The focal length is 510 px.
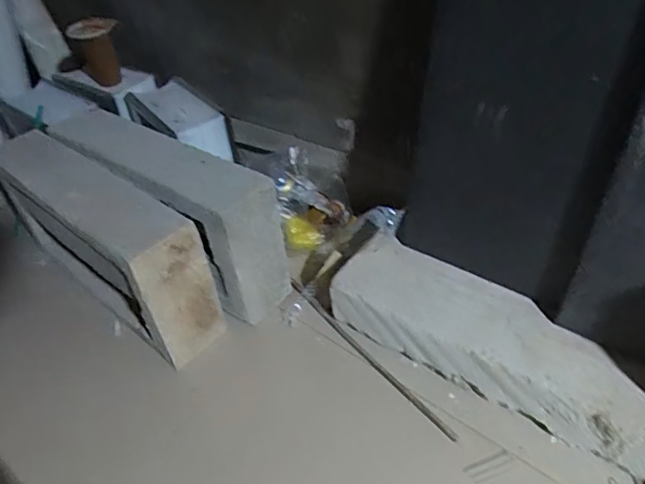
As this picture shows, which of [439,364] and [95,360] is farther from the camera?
[95,360]

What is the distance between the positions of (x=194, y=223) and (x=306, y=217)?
190 millimetres

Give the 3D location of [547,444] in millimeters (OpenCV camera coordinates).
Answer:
(226, 204, 525)

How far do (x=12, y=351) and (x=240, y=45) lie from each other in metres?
0.55

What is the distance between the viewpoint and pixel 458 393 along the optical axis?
0.58 m

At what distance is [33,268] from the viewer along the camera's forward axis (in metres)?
0.75

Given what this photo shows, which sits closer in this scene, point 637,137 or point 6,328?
point 637,137

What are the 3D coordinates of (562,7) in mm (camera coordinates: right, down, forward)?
(214, -209, 466)

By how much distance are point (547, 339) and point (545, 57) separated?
0.28 m

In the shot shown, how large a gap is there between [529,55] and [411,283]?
0.26m

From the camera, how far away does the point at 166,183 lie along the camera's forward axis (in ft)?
1.98

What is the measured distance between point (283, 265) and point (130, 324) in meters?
0.22

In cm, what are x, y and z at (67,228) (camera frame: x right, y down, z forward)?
(-30.3, -1.6, 59.5)

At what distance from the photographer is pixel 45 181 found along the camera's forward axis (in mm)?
640

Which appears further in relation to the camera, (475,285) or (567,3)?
(475,285)

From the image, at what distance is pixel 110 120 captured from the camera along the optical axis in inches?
28.83

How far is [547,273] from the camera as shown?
54.6 centimetres

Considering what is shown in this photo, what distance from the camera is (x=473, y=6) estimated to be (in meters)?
0.48

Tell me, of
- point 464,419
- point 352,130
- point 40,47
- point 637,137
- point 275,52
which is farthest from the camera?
point 40,47

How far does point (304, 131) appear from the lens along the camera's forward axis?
0.78 m

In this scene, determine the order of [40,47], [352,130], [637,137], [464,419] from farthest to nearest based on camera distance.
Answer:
[40,47] > [352,130] > [464,419] > [637,137]

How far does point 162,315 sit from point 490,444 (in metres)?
0.37

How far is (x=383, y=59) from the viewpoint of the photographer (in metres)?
0.65
